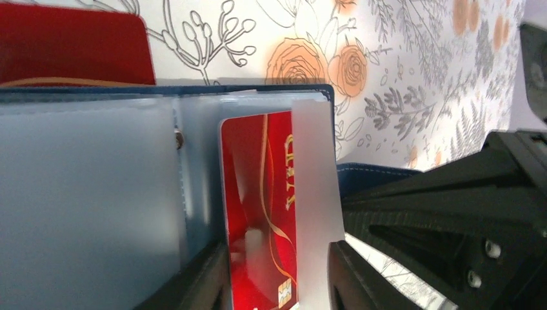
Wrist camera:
depth reading for the red card at pixel (255, 135)	3.7 in
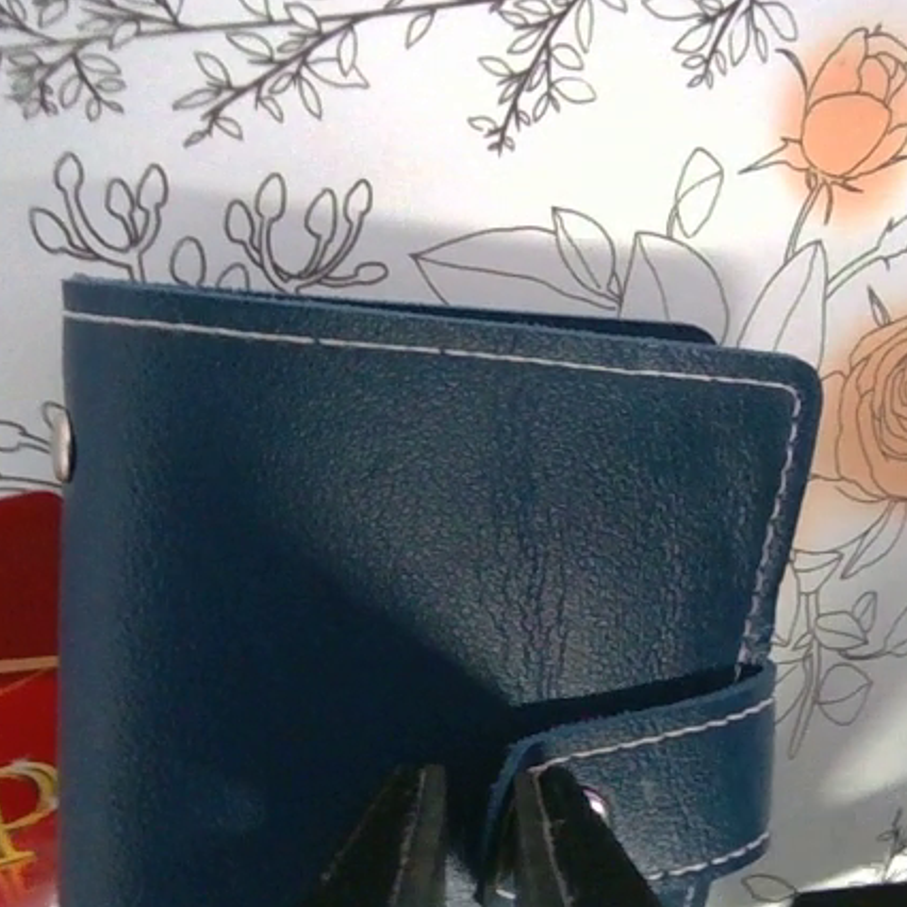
depth reading for the wallet at pixel (426, 516)	3.6 in
